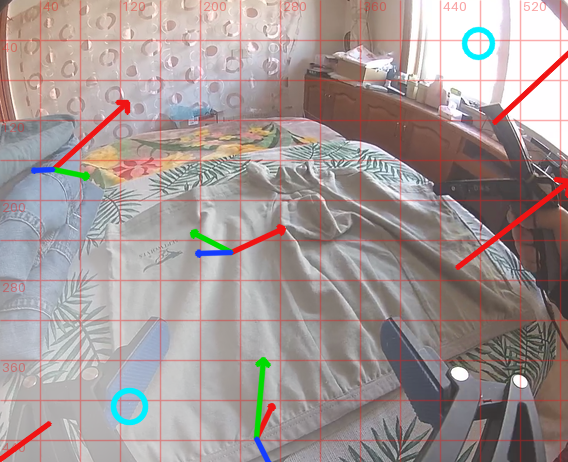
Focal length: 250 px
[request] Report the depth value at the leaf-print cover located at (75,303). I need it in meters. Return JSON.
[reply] {"value_m": 0.162}
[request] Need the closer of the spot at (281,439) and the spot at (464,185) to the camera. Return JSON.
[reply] {"value": "spot at (281,439)"}
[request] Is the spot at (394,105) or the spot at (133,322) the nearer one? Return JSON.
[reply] {"value": "spot at (133,322)"}
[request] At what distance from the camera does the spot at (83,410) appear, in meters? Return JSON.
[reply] {"value_m": 0.039}
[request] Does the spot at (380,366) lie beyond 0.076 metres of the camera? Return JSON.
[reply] {"value": true}
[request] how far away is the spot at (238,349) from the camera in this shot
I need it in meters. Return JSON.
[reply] {"value_m": 0.146}
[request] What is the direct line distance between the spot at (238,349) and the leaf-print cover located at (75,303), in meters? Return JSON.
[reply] {"value_m": 0.159}
